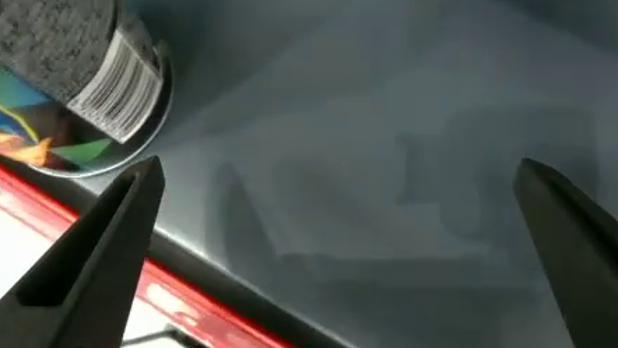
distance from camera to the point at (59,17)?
100 millimeters
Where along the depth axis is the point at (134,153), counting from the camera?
156 millimeters
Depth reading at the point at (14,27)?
92 millimeters
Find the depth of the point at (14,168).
160 millimeters
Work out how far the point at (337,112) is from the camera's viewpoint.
158 millimeters
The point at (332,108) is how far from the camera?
159 millimeters
